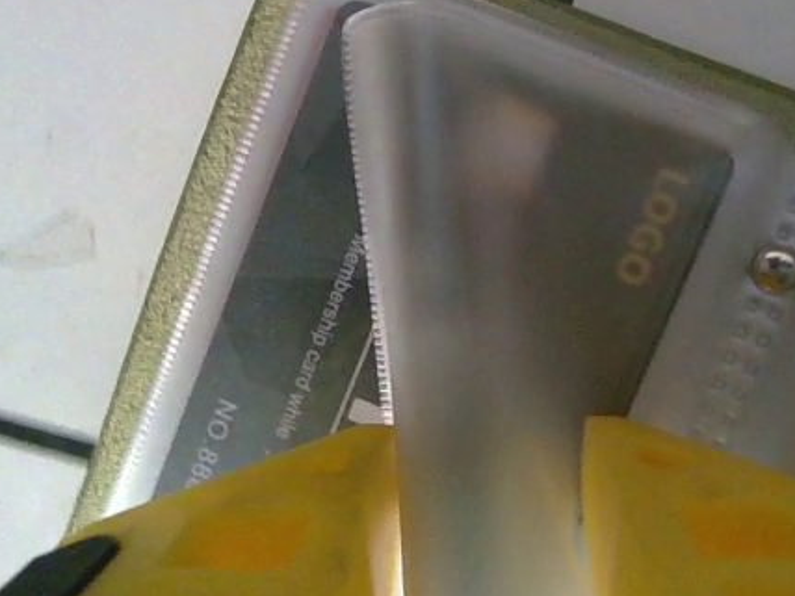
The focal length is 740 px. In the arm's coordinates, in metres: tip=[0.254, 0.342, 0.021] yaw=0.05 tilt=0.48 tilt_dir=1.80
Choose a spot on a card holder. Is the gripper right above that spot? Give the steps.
Card holder: pixel (205, 203)
Spot straight below the gripper: (489, 462)
Gap right in the image ≈ -0.040 m
Gap up in the image ≈ 0.034 m
Image right, in the arm's axes = (cos(yaw), sin(yaw)) = (cos(0.05), sin(0.05)) = (0.999, 0.050)
Image up, in the arm's axes = (-sin(yaw), cos(yaw)) = (-0.050, 0.999)
Move = gap right × image right + gap up × image up = -0.040 × (0.999, 0.050) + 0.034 × (-0.050, 0.999) = (-0.042, 0.032) m
New position = tip + move = (0.254, 0.342) + (-0.042, 0.032) = (0.212, 0.374) m
Length of the move = √((-0.042)² + 0.032²) = 0.053 m
Lined up (within 0.02 m)? 0.053 ≥ 0.02, so no
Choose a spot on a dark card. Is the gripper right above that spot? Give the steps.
Dark card: pixel (651, 231)
Spot straight below the gripper: (489, 462)
Gap right in the image ≈ 0.021 m
Gap up in the image ≈ 0.029 m
Image right, in the arm's axes = (cos(yaw), sin(yaw)) = (cos(0.05), sin(0.05)) = (0.999, 0.050)
Image up, in the arm's axes = (-sin(yaw), cos(yaw)) = (-0.050, 0.999)
Move = gap right × image right + gap up × image up = 0.021 × (0.999, 0.050) + 0.029 × (-0.050, 0.999) = (0.020, 0.030) m
New position = tip + move = (0.254, 0.342) + (0.020, 0.030) = (0.274, 0.372) m
Length of the move = √(0.020² + 0.030²) = 0.036 m
Lined up (within 0.02 m)? 0.036 ≥ 0.02, so no
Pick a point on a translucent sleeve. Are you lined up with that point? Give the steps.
Translucent sleeve: pixel (474, 259)
Spot straight below the gripper: (489, 462)
Gap right in the image ≈ -0.001 m
Gap up in the image ≈ 0.026 m
Image right, in the arm's axes = (cos(yaw), sin(yaw)) = (cos(0.05), sin(0.05)) = (0.999, 0.050)
Image up, in the arm's axes = (-sin(yaw), cos(yaw)) = (-0.050, 0.999)
Move = gap right × image right + gap up × image up = -0.001 × (0.999, 0.050) + 0.026 × (-0.050, 0.999) = (-0.002, 0.026) m
New position = tip + move = (0.254, 0.342) + (-0.002, 0.026) = (0.252, 0.368) m
Length of the move = √((-0.002)² + 0.026²) = 0.026 m
Lined up (within 0.02 m)? 0.026 ≥ 0.02, so no
